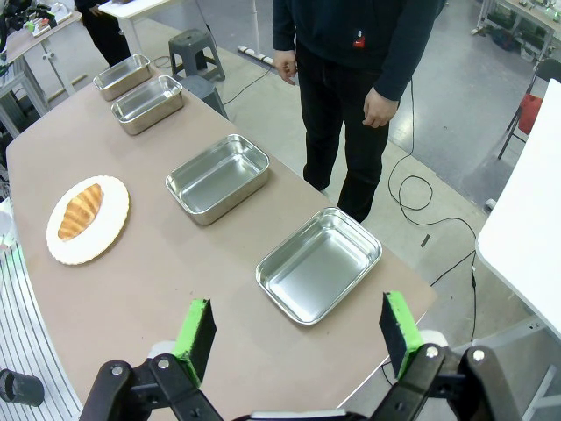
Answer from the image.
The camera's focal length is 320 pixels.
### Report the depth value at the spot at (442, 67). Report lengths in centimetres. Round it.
In this image, the depth of the spot at (442, 67) is roughly 237 cm.

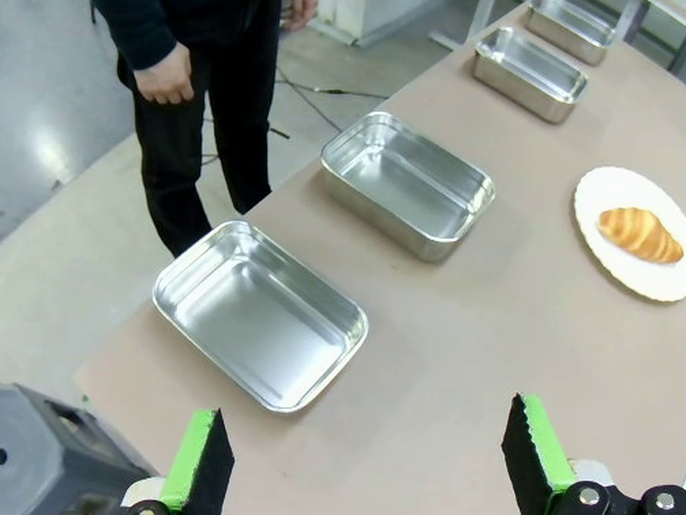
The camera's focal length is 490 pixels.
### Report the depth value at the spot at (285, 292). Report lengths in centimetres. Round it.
In this image, the depth of the spot at (285, 292) is roughly 51 cm.

